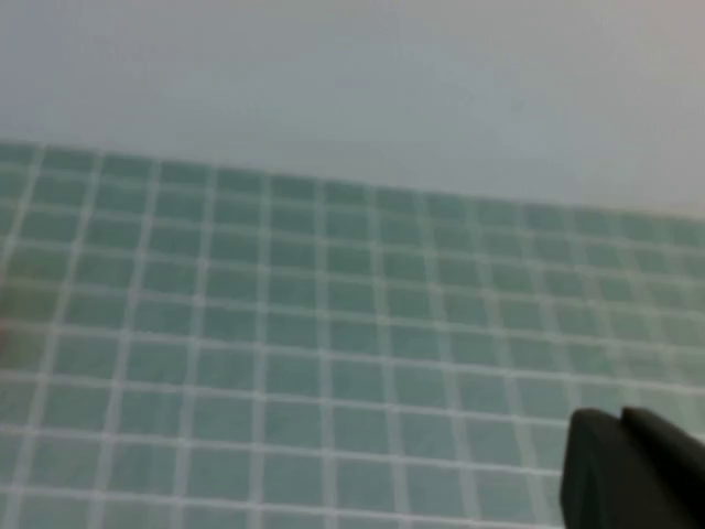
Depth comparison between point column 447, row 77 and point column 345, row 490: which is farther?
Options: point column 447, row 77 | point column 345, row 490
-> point column 447, row 77
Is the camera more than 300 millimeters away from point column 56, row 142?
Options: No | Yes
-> Yes
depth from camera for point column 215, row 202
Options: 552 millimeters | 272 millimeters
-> 552 millimeters
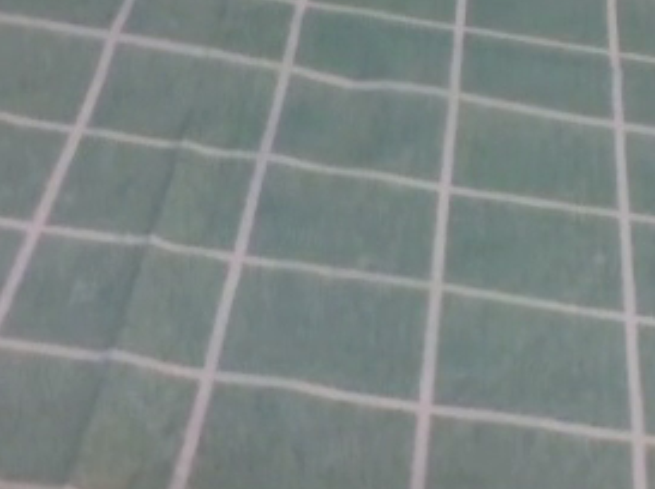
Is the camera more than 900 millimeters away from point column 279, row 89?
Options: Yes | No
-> No
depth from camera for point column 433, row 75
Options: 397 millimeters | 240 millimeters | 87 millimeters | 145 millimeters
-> 397 millimeters
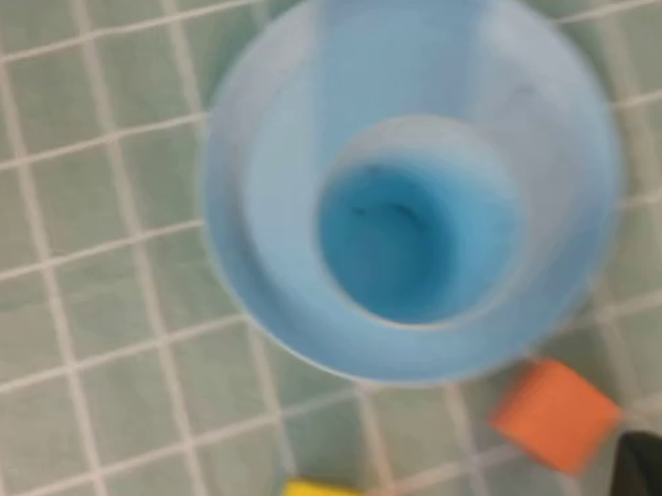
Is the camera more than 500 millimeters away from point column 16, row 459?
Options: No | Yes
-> No
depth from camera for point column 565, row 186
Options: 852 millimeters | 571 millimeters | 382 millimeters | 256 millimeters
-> 382 millimeters
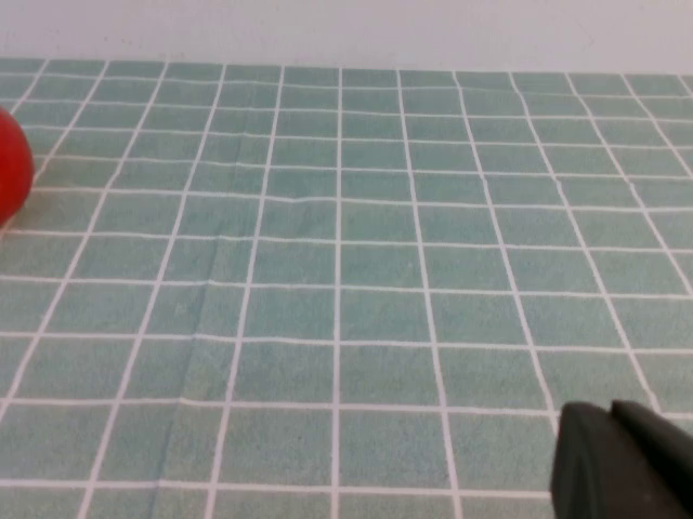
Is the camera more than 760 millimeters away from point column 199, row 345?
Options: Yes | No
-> No
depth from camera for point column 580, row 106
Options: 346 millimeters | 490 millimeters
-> 490 millimeters
